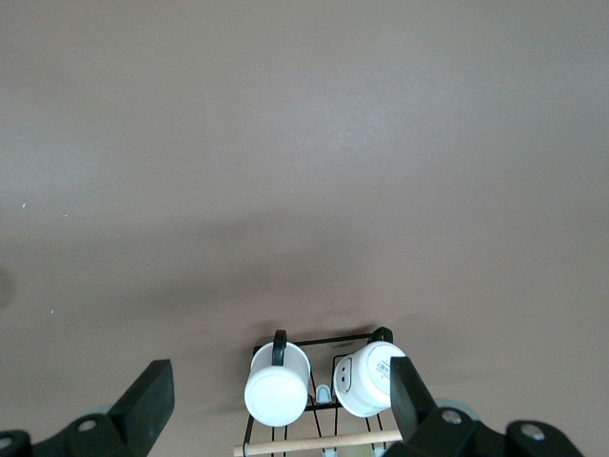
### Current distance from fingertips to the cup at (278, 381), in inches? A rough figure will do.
15

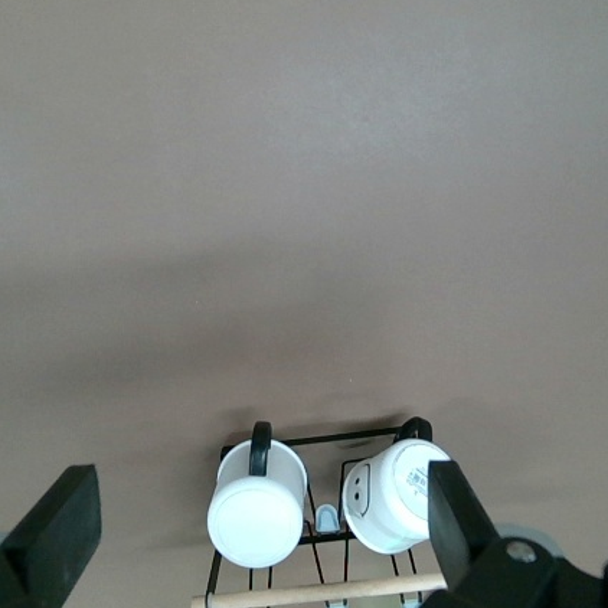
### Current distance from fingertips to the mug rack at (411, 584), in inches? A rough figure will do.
17

